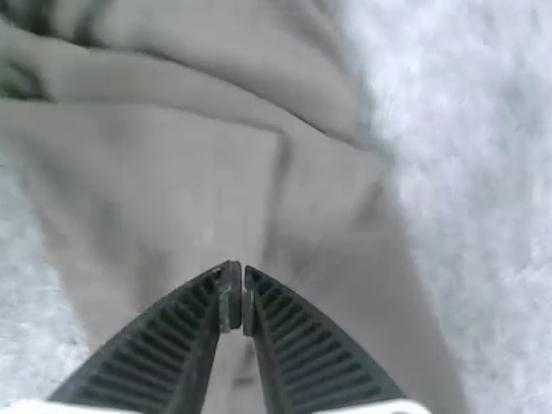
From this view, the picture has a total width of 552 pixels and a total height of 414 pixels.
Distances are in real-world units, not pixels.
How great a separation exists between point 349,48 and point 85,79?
0.087 metres

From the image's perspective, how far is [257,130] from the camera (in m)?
0.149

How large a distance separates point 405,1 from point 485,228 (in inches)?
3.59

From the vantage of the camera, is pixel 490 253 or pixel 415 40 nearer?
pixel 415 40

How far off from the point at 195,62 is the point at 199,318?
0.081 m

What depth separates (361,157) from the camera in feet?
0.516

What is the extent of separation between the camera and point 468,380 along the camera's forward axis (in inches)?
8.02

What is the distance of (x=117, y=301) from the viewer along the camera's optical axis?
0.170 m

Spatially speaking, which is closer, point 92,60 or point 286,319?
point 286,319

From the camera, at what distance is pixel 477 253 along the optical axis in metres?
0.180

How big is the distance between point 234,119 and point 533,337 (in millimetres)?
161

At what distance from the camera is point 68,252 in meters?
0.164

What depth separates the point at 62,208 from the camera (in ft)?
0.513

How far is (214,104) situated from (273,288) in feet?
0.216

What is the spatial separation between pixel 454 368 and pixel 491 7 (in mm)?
146

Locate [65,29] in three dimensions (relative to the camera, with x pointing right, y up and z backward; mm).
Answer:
(-65, 55, -137)

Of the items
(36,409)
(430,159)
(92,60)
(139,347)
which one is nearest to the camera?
(36,409)

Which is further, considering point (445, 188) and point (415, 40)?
point (445, 188)

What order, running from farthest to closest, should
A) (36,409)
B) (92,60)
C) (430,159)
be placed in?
(430,159), (92,60), (36,409)

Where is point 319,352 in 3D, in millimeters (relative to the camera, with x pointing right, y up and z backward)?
(9, -31, -95)

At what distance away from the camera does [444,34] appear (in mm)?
148

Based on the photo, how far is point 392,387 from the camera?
0.084 meters

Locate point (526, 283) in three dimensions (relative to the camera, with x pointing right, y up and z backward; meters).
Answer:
(0.104, -0.032, -0.187)
